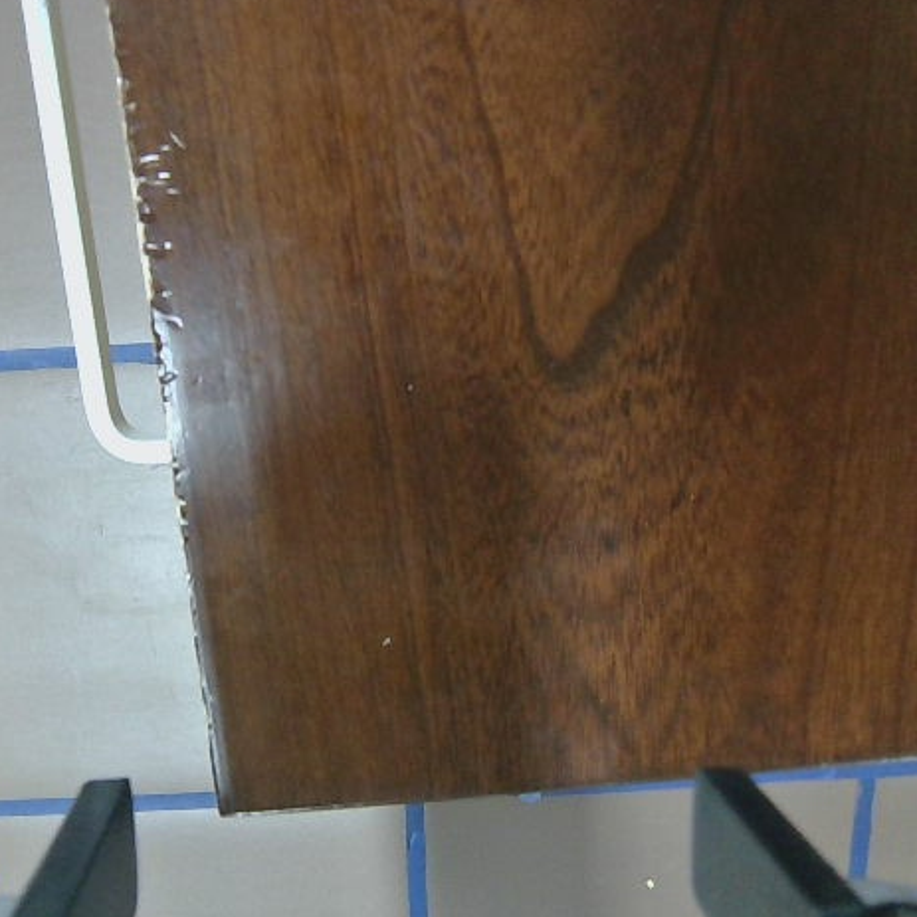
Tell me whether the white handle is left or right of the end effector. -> left
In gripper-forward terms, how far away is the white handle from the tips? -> approximately 12.3 centimeters
